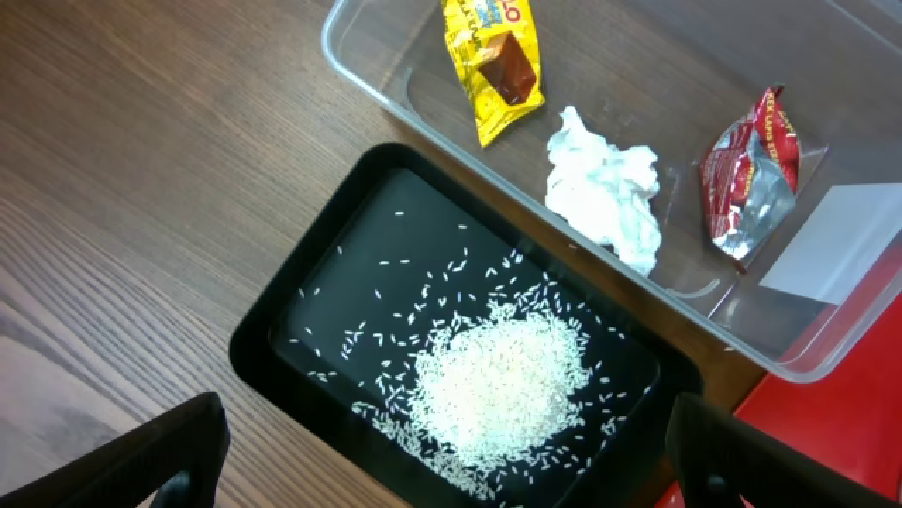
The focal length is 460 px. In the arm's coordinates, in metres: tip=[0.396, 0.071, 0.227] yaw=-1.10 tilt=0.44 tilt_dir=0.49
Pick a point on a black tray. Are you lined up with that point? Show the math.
Black tray: at (402, 216)
Spot straight below the gripper: (453, 296)
Error right in the picture ≈ -0.037 m
Error up in the picture ≈ 0.057 m
Picture right, in the arm's axes = (cos(yaw), sin(yaw)) = (cos(-1.10), sin(-1.10)) = (0.454, -0.891)
Picture up, in the arm's axes = (-sin(yaw), cos(yaw)) = (0.891, 0.454)
Move = error right × picture right + error up × picture up = -0.037 × (0.454, -0.891) + 0.057 × (0.891, 0.454) = (0.034, 0.059) m
Goal = tip + move = (0.396, 0.071) + (0.034, 0.059) = (0.430, 0.130) m
Distance to move = √(0.034² + 0.059²) = 0.068 m
Lined up (within 0.02 m)? 0.068 ≥ 0.02, so no
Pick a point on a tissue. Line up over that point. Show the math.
Tissue: at (602, 178)
Spot straight below the gripper: (453, 296)
Error right in the picture ≈ 0.095 m
Error up in the picture ≈ 0.082 m
Picture right, in the arm's axes = (cos(yaw), sin(yaw)) = (cos(-1.10), sin(-1.10)) = (0.454, -0.891)
Picture up, in the arm's axes = (-sin(yaw), cos(yaw)) = (0.891, 0.454)
Move = error right × picture right + error up × picture up = 0.095 × (0.454, -0.891) + 0.082 × (0.891, 0.454) = (0.116, -0.047) m
Goal = tip + move = (0.396, 0.071) + (0.116, -0.047) = (0.512, 0.024) m
Distance to move = √(0.116² + (-0.047)²) = 0.125 m
Lined up before the move (within 0.02 m)? 0.125 ≥ 0.02, so no
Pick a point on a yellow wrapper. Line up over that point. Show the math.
Yellow wrapper: at (489, 28)
Spot straight below the gripper: (453, 296)
Error right in the picture ≈ 0.020 m
Error up in the picture ≈ 0.166 m
Picture right, in the arm's axes = (cos(yaw), sin(yaw)) = (cos(-1.10), sin(-1.10)) = (0.454, -0.891)
Picture up, in the arm's axes = (-sin(yaw), cos(yaw)) = (0.891, 0.454)
Move = error right × picture right + error up × picture up = 0.020 × (0.454, -0.891) + 0.166 × (0.891, 0.454) = (0.157, 0.058) m
Goal = tip + move = (0.396, 0.071) + (0.157, 0.058) = (0.553, 0.129) m
Distance to move = √(0.157² + 0.058²) = 0.167 m
Lined up before the move (within 0.02 m)? 0.167 ≥ 0.02, so no
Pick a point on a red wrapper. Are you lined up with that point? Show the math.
Red wrapper: at (750, 164)
Spot straight below the gripper: (453, 296)
Error right in the picture ≈ 0.181 m
Error up in the picture ≈ 0.089 m
Picture right, in the arm's axes = (cos(yaw), sin(yaw)) = (cos(-1.10), sin(-1.10)) = (0.454, -0.891)
Picture up, in the arm's axes = (-sin(yaw), cos(yaw)) = (0.891, 0.454)
Move = error right × picture right + error up × picture up = 0.181 × (0.454, -0.891) + 0.089 × (0.891, 0.454) = (0.161, -0.121) m
Goal = tip + move = (0.396, 0.071) + (0.161, -0.121) = (0.557, -0.050) m
Distance to move = √(0.161² + (-0.121)²) = 0.201 m
Lined up (within 0.02 m)? 0.201 ≥ 0.02, so no
